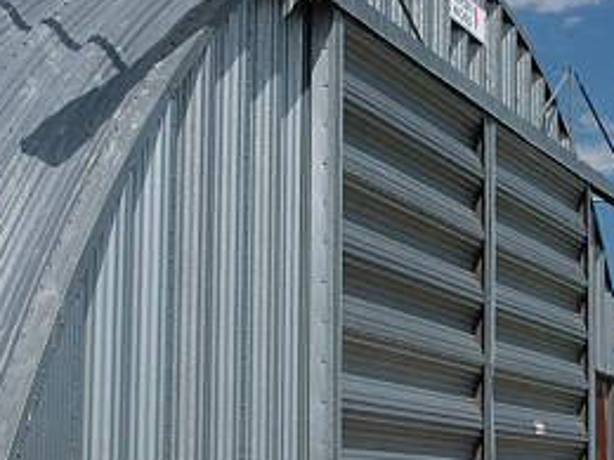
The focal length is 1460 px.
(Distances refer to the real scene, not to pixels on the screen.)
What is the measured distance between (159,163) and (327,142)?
2134mm

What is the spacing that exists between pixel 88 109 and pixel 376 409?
376cm

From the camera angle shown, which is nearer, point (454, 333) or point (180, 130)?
point (180, 130)

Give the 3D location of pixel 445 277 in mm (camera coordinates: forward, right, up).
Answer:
(13107, 1250, -426)

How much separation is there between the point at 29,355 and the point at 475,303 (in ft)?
21.1

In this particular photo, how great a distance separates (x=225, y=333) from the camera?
1001 cm

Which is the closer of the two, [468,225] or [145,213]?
[145,213]

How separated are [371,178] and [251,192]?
1.72m

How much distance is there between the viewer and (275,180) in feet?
35.7

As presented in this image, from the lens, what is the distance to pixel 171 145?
378 inches

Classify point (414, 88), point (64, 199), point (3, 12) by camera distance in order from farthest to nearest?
point (414, 88) > point (3, 12) > point (64, 199)

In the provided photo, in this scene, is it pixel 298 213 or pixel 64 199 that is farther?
pixel 298 213

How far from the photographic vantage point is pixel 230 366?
32.8 feet

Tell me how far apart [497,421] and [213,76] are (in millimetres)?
5540

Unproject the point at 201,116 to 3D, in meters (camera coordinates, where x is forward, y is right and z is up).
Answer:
(10.00, -0.71, 0.77)

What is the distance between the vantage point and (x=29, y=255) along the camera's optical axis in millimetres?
8495

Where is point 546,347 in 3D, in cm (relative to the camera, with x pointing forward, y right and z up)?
(1606, 267, -131)

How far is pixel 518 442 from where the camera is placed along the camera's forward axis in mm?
14928

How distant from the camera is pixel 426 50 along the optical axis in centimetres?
1290

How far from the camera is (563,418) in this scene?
16284 millimetres

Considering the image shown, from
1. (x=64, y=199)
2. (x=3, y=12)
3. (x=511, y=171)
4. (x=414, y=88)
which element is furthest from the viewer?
(x=511, y=171)

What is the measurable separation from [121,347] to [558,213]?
28.5 feet

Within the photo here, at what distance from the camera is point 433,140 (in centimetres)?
1312
